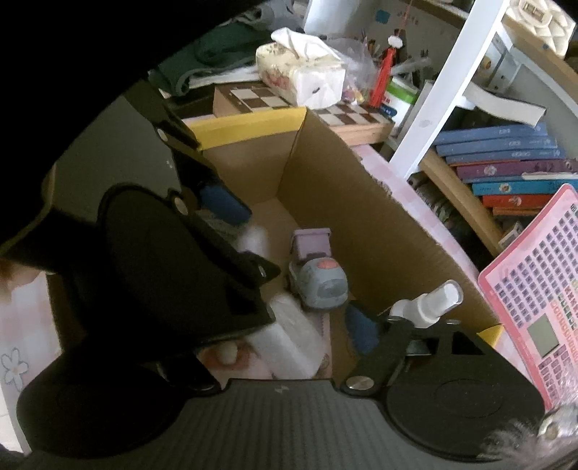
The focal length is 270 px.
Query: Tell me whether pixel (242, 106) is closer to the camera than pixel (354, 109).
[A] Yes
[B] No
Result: A
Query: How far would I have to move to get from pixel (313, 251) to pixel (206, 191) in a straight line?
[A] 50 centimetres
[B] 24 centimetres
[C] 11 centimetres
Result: C
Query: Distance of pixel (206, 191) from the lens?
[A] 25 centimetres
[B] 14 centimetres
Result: B
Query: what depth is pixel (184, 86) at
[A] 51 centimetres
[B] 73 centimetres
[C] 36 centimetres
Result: C
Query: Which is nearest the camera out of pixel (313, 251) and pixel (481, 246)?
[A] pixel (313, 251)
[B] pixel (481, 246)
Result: A
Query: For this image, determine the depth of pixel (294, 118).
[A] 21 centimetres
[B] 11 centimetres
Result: A
